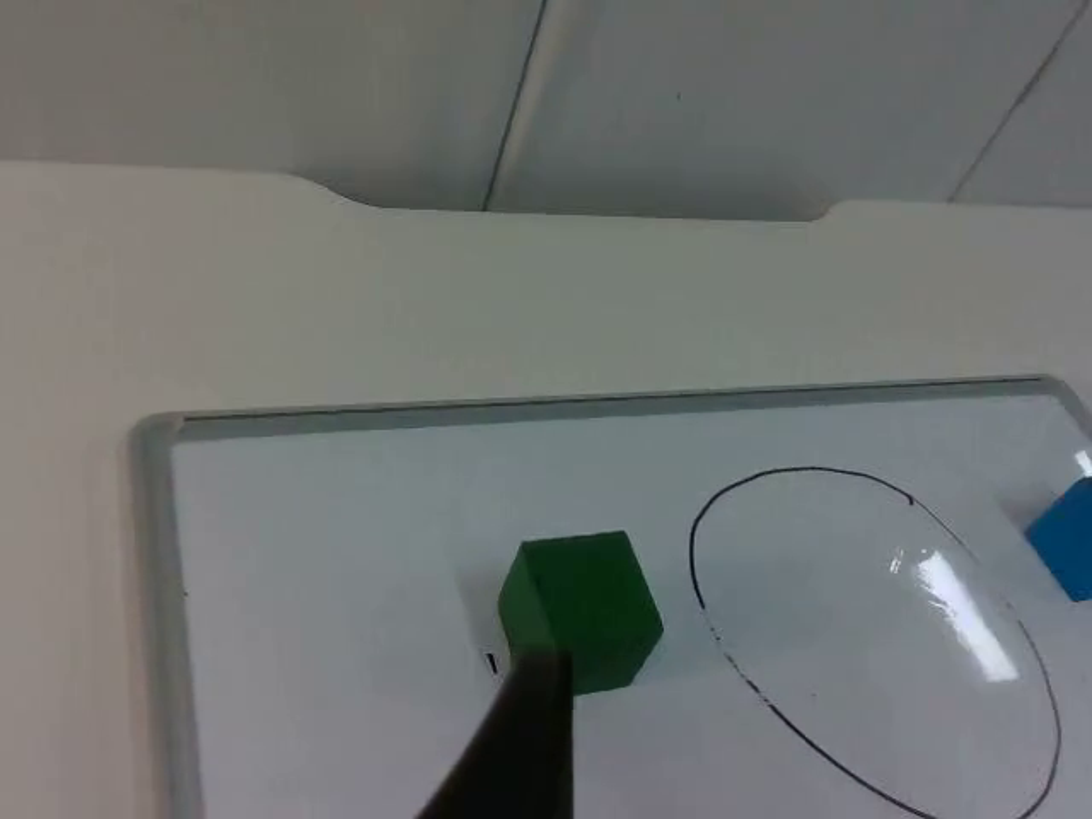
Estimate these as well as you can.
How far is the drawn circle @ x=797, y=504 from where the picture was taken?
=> 57 cm.
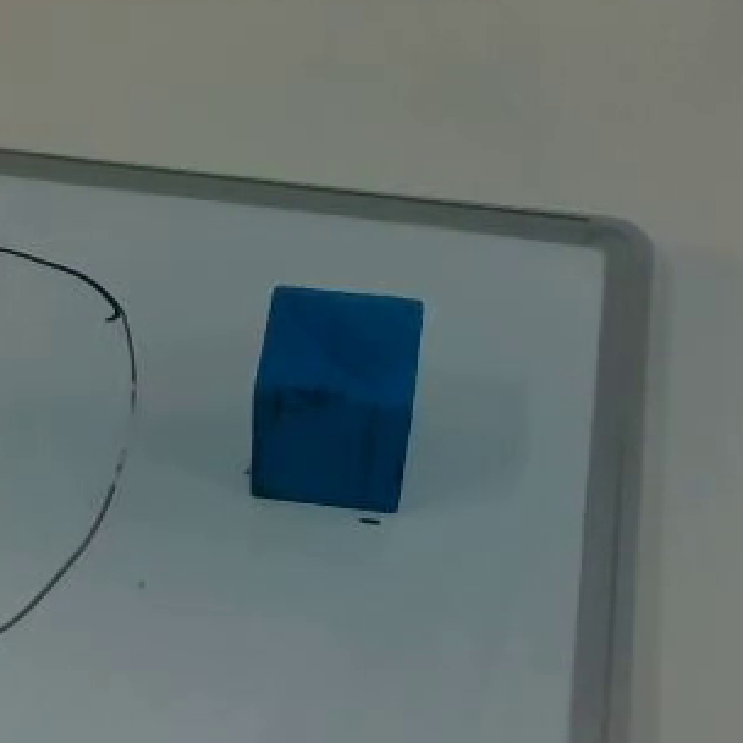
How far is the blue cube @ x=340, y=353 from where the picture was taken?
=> 46 cm.
